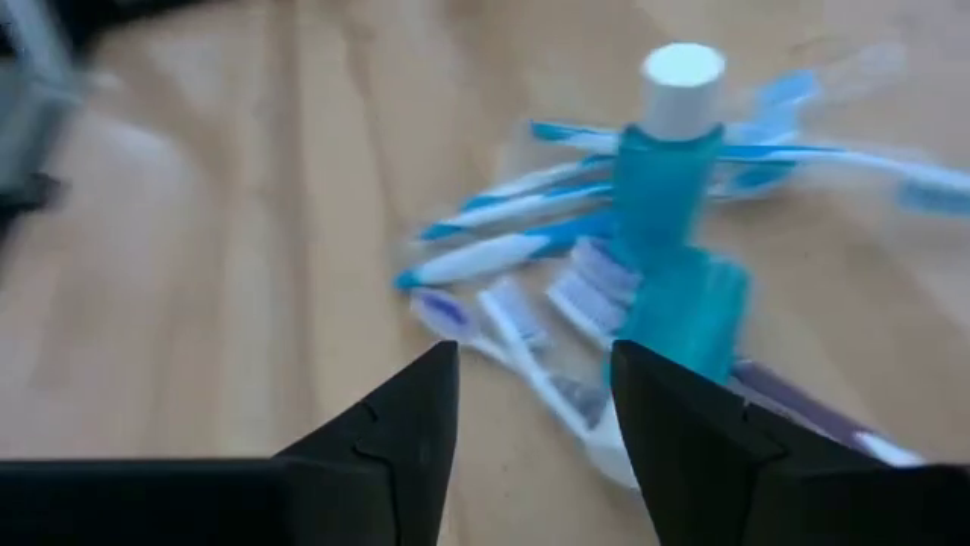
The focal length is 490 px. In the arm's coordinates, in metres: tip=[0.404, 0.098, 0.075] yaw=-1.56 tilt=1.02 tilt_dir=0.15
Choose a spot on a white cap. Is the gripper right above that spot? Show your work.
White cap: pixel (682, 91)
Spot straight below the gripper: (565, 463)
Offset right in the picture ≈ 0.048 m
Offset up in the picture ≈ 0.073 m
Picture right, in the arm's axes = (cos(yaw), sin(yaw)) = (cos(-1.56), sin(-1.56)) = (0.011, -1.000)
Picture up, in the arm's axes = (-sin(yaw), cos(yaw)) = (1.000, 0.011)
Move = offset right * picture right + offset up * picture up = 0.048 * (0.011, -1.000) + 0.073 * (1.000, 0.011) = (0.074, -0.047) m
New position = tip + move = (0.404, 0.098) + (0.074, -0.047) = (0.478, 0.051) m
Distance to move = sqrt(0.074^2 + (-0.047)^2) = 0.088 m
Lined up (within 0.02 m)? 0.088 >= 0.02, so no
